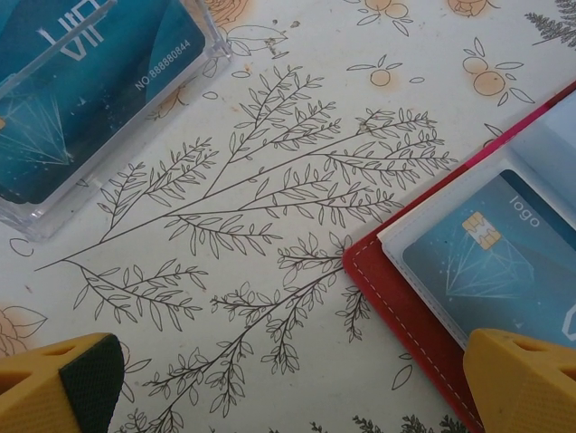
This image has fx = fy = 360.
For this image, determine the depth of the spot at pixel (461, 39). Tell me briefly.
The camera depth at the spot at pixel (461, 39) is 15.0cm.
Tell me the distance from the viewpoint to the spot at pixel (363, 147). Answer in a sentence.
The spot at pixel (363, 147) lies at roughly 13.5cm from the camera.
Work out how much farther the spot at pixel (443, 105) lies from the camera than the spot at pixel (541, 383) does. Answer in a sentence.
The depth gap between the spot at pixel (541, 383) and the farther spot at pixel (443, 105) is 7.3cm.
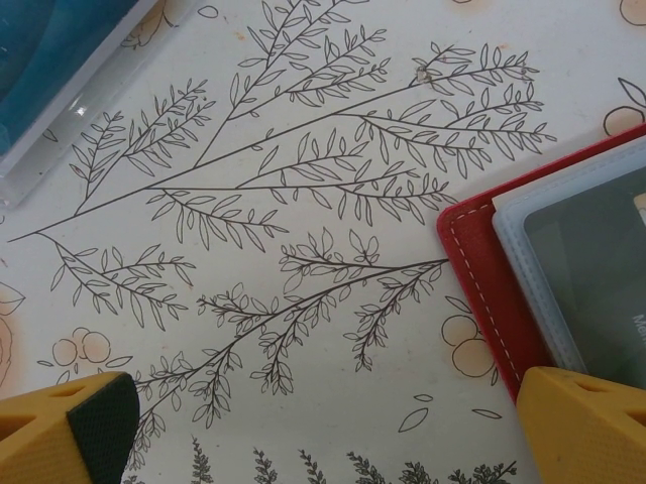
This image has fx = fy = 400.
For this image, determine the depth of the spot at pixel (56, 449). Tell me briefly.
The camera depth at the spot at pixel (56, 449) is 6.8cm.
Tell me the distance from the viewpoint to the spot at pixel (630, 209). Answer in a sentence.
The spot at pixel (630, 209) lies at roughly 8.7cm from the camera.
